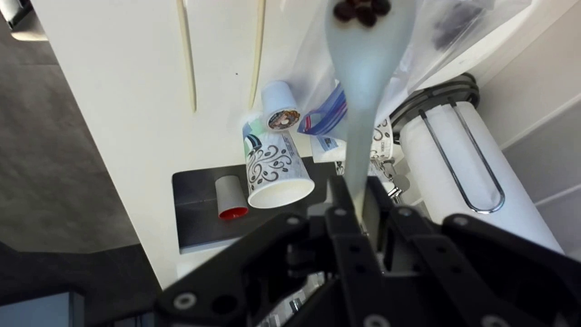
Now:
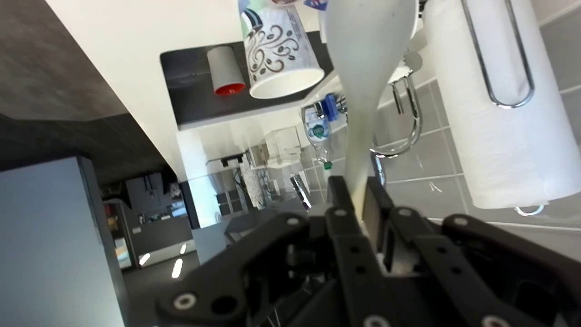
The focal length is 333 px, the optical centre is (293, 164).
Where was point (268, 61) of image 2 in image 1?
[265, 172]
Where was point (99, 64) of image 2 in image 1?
[118, 182]
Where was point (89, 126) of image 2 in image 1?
[90, 259]
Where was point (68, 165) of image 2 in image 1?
[58, 303]
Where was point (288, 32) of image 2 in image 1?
[283, 151]
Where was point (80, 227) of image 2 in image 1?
out of view
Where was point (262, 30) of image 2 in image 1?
[261, 149]
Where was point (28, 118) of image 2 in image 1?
[32, 250]
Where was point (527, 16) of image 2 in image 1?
[484, 138]
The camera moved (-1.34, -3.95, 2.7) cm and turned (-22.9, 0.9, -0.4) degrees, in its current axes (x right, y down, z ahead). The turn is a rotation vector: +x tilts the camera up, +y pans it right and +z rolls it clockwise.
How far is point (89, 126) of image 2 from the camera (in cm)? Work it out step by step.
In image 1: (90, 259)
Lens distortion: small
Without the rotation = (90, 259) rotated by (22.9, -0.9, 0.4) degrees = (89, 122)
Shift in y = 122 − 126 = -4 px, too small to triangulate
Depth ≈ 317.4 cm
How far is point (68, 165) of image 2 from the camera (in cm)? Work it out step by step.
In image 1: (58, 303)
Lens distortion: small
Without the rotation = (58, 303) rotated by (22.9, -0.9, 0.4) degrees = (68, 162)
Shift in y = 162 − 165 = -3 px, too small to triangulate
Depth ≈ 366.4 cm
